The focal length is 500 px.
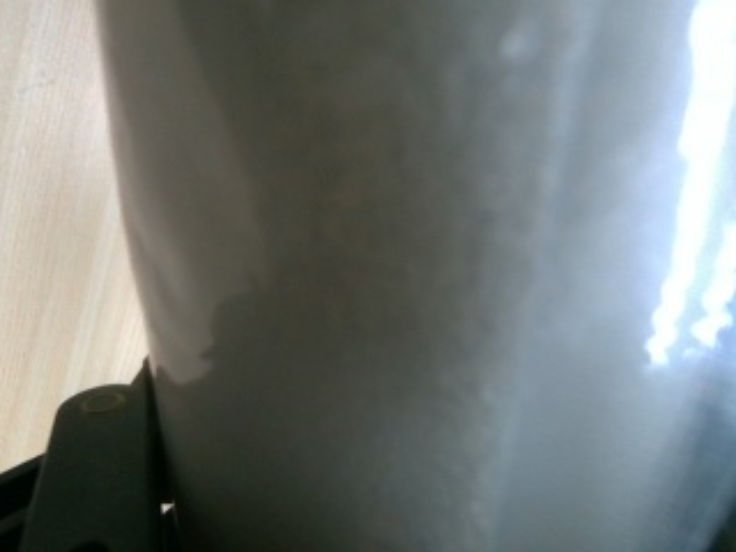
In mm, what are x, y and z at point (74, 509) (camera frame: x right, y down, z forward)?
(-31, 24, 50)

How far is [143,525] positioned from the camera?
0.161 ft

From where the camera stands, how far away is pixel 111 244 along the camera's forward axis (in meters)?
0.229

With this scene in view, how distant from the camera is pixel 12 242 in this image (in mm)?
176

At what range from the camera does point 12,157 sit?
6.47 inches

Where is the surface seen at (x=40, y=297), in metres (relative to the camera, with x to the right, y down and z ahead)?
(-0.137, 0.009, 0.197)

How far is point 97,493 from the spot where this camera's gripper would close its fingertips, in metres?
0.069

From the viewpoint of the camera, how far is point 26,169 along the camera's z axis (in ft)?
0.560

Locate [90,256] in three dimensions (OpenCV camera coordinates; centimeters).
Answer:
(-12.7, -0.9, 21.8)

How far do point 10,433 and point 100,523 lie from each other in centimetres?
20.7

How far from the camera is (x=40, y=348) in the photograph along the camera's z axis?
0.675ft

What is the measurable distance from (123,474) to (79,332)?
20.3 cm

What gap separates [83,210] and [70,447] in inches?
6.95

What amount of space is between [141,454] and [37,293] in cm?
17.4

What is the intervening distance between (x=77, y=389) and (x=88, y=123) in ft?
0.434

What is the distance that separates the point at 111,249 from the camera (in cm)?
23.0

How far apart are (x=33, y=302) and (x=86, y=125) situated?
2.98 inches

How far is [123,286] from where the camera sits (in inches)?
9.80

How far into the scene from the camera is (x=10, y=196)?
6.62 inches
